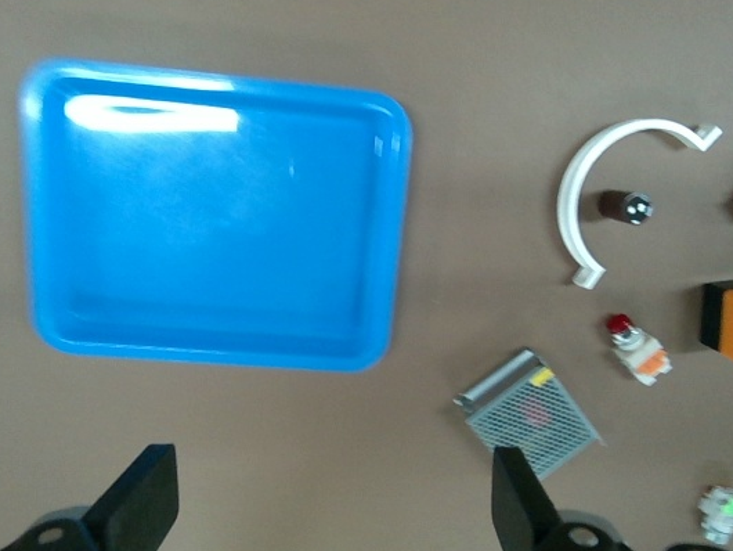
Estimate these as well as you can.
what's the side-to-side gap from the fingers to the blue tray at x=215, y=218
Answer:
Something like 5.4 inches left.
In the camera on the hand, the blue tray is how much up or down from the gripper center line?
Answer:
Should be 3.3 inches up.
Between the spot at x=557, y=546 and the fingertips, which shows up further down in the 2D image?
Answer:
In the 2D image, the spot at x=557, y=546 appears further down.
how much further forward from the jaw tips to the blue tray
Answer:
I'd say 14.1 inches.
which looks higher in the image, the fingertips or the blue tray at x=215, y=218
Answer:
The blue tray at x=215, y=218 is higher in the image.
